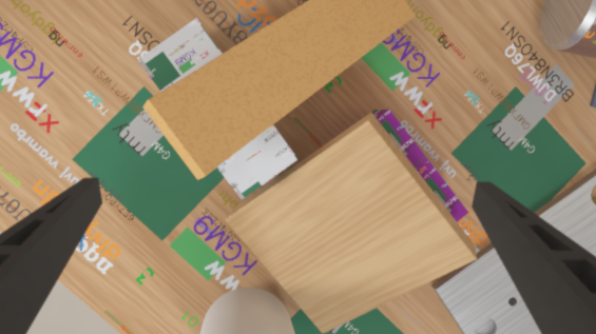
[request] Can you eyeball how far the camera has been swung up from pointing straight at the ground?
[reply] About 9 deg.
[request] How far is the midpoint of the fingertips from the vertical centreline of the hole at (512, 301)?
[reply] About 24.7 cm.
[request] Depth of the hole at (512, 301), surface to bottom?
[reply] About 0.7 cm.
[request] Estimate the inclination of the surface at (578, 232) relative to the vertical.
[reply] About 90 deg.
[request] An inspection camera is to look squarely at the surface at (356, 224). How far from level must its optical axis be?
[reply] About 63 deg.
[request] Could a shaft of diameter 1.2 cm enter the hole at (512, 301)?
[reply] No.
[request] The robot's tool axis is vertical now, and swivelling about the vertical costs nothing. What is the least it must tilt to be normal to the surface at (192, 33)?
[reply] About 0 deg.
